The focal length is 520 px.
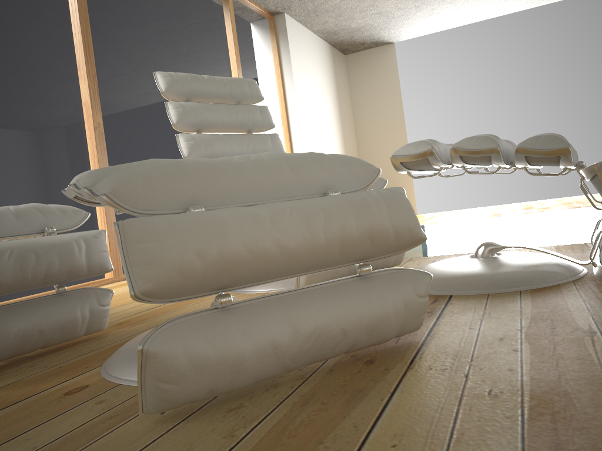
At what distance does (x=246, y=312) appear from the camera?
32.2 inches

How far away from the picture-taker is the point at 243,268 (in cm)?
79

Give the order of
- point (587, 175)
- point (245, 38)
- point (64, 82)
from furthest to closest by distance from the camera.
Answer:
point (245, 38) → point (64, 82) → point (587, 175)

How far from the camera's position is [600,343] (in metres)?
0.85

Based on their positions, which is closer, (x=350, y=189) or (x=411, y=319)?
(x=411, y=319)

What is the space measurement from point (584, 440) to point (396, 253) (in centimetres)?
49

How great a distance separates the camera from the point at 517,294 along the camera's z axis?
1.30m

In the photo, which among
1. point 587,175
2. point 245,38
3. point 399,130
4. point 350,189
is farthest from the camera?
point 399,130

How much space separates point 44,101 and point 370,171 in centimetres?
236

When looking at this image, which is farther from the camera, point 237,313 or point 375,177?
point 375,177

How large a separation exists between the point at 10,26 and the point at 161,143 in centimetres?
123

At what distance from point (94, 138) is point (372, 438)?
288 cm

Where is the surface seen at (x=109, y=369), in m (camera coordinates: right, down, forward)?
(-0.39, 0.32, 1.06)

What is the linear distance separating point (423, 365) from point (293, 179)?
0.40 meters

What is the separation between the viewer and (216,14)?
4614mm

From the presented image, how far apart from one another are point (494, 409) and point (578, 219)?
2.89 metres

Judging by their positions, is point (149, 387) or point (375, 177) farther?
point (375, 177)

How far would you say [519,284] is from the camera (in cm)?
136

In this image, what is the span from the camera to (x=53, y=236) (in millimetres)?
1352

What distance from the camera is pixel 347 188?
105 cm

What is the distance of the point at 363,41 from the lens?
709cm

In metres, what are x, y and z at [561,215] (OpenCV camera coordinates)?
(1.83, 0.04, 3.66)

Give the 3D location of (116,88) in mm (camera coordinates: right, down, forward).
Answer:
(-1181, -777, 3329)
